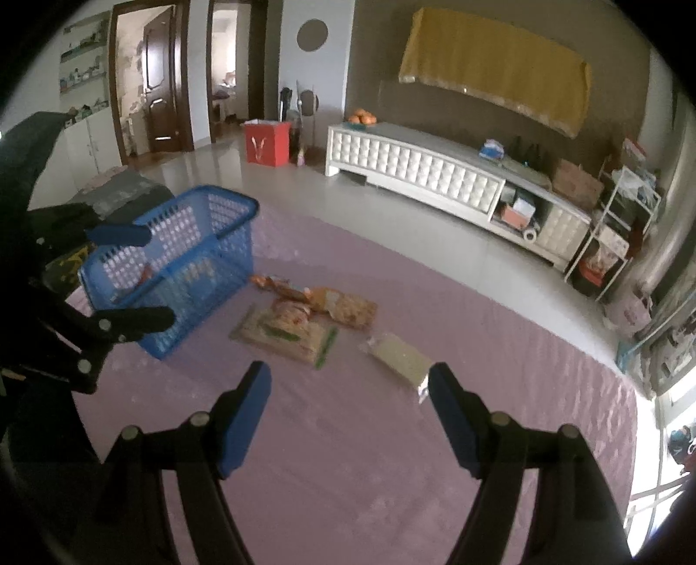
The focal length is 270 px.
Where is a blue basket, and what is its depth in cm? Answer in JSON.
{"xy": [204, 226], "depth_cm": 41.5}
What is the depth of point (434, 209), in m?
1.532
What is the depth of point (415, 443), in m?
0.254
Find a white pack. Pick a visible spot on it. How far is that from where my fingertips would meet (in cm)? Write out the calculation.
Where the fingertips would meet: at (351, 369), depth ≈ 12.9 cm
White pack: at (398, 354), depth ≈ 31.9 cm
Ahead = object depth - fingertip depth = 31.9 - 12.9 = 19.0 cm
Right of the fingertips ≈ 6.0 cm
Down from the fingertips ≈ 3.6 cm
Total distance = sqrt(ahead^2 + right^2 + down^2) = sqrt(19.0^2 + 6.0^2 + 3.6^2) = 20.2 cm
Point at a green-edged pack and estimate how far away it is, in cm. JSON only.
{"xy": [286, 333], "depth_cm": 32.8}
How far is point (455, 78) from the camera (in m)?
1.097
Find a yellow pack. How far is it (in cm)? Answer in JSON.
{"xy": [350, 309], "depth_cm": 37.5}
